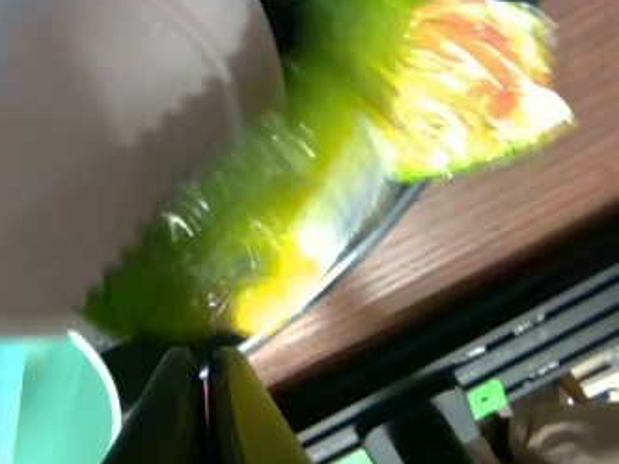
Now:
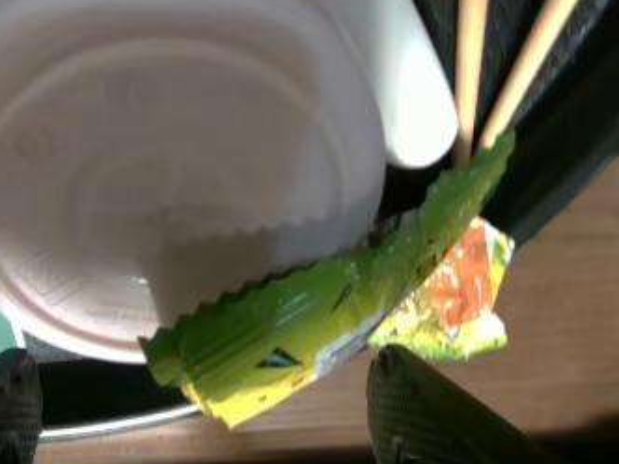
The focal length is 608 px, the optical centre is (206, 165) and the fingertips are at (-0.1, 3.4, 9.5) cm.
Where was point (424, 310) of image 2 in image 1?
[466, 116]
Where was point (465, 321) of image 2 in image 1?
[512, 108]
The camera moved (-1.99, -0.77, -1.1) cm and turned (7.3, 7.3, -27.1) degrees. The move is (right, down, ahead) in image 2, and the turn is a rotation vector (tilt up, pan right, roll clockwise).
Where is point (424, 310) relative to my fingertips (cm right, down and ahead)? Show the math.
In image 1: (466, 116)
Lens distortion: small
With the camera's turn undone = (466, 116) rotated by (-7.3, -7.3, 27.1) degrees = (360, 293)
Disparity in x = 360 − 424 = -64 px
Pixels from centre = 360 − 206 = 154 px
Depth = (focal length × move right − pixels from centre × move ahead) ÷ disparity = (608 × (-1.99) − 154 × (-1.1)) ÷ (-64) = (-1209.92 − (-169.4)) ÷ (-64) = -1040.52 ÷ (-64) = 16.3 cm
Right of the camera = (x − centre x) × depth ÷ focal length = (424 − 206) × 16.3 ÷ 608 = 5.8 cm
Down from the camera = (y − centre y) × depth ÷ focal length = (310 − 165) × 16.3 ÷ 608 = 3.9 cm
Offset = (right, down, depth) − fingertips = (5.8, 3.9, 16.3) − (-0.1, 3.4, 9.5) = (5.9, 0.5, 6.8) cm
Is that point where the fingertips would close? no
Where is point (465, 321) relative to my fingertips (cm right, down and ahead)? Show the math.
In image 1: (512, 108)
Lens distortion: small
With the camera's turn undone = (512, 108) rotated by (-7.3, -7.3, 27.1) degrees = (401, 306)
Disparity in x = 401 − 465 = -64 px
Pixels from centre = 401 − 206 = 195 px
Depth = (focal length × move right − pixels from centre × move ahead) ÷ disparity = (608 × (-1.99) − 195 × (-1.1)) ÷ (-64) = (-1209.92 − (-214.5)) ÷ (-64) = -995.42 ÷ (-64) = 15.6 cm
Right of the camera = (x − centre x) × depth ÷ focal length = (465 − 206) × 15.6 ÷ 608 = 6.6 cm
Down from the camera = (y − centre y) × depth ÷ focal length = (321 − 165) × 15.6 ÷ 608 = 4.0 cm
Offset = (right, down, depth) − fingertips = (6.6, 4.0, 15.6) − (-0.1, 3.4, 9.5) = (6.7, 0.6, 6.1) cm
Is that point where the fingertips would close? no
